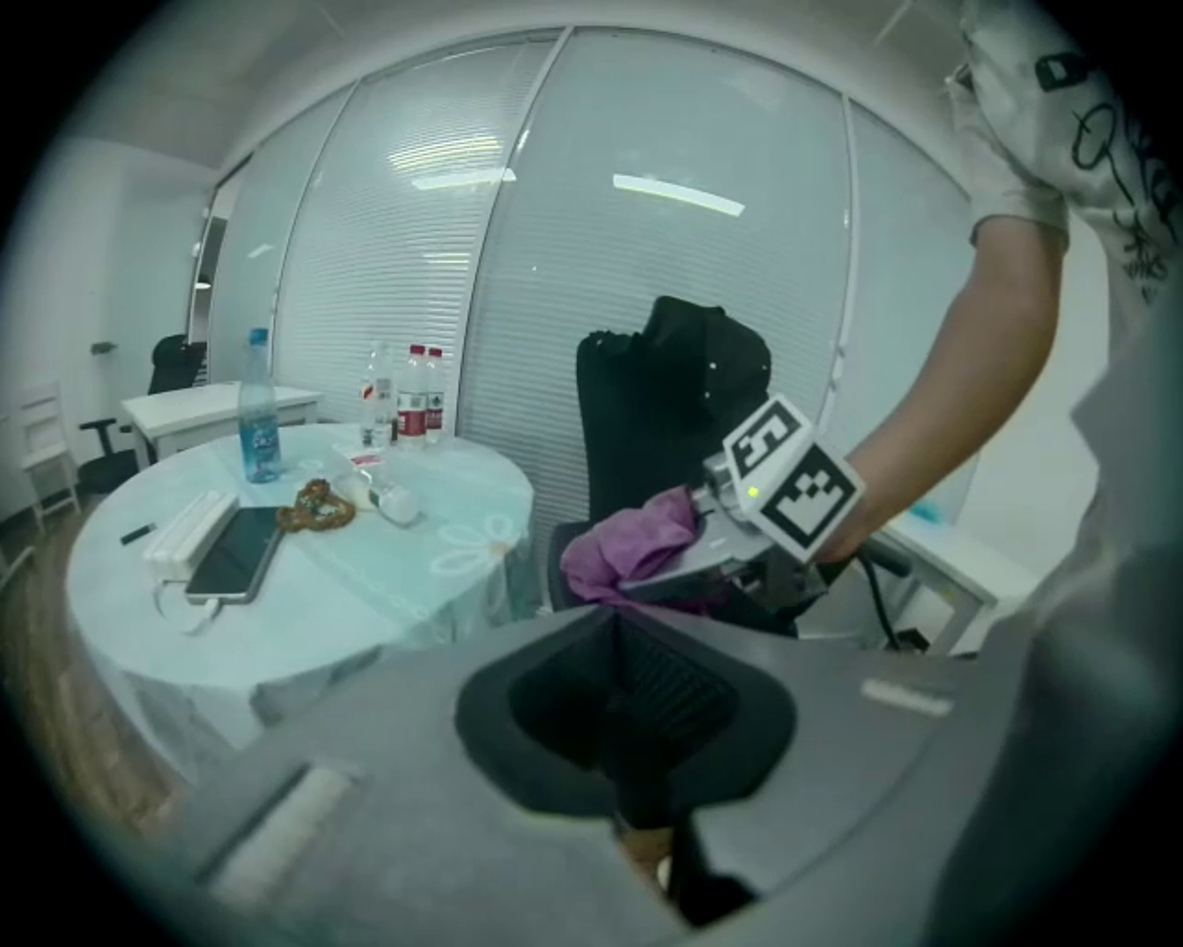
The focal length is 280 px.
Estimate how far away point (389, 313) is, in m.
0.731
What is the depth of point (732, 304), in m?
0.690
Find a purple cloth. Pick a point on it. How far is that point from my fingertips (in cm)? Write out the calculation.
Where the fingertips would meet: at (621, 599), depth ≈ 11.0 cm
Purple cloth: at (631, 544), depth ≈ 21.4 cm
Ahead = object depth - fingertip depth = 21.4 - 11.0 = 10.4 cm
Right of the fingertips ≈ 1.5 cm
Down from the fingertips ≈ 0.5 cm
Straight-line distance = √(ahead² + right² + down²) = √(10.4² + 1.5² + 0.5²) = 10.5 cm
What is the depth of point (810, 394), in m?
0.747
